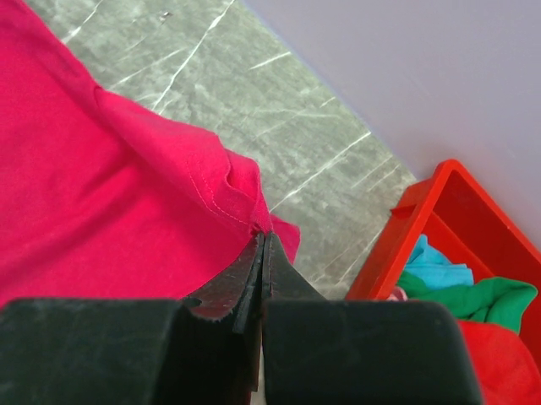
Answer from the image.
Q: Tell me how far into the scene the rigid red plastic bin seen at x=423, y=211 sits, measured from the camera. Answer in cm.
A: 36.2 cm
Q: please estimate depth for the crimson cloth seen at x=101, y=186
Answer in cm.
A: 29.9 cm
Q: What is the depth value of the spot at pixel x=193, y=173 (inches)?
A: 7.5 in
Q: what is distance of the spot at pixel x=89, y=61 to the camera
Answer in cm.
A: 32.1 cm
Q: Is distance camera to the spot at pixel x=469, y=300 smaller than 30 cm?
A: no
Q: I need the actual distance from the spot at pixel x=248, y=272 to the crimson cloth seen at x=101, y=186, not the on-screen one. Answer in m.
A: 0.253 m
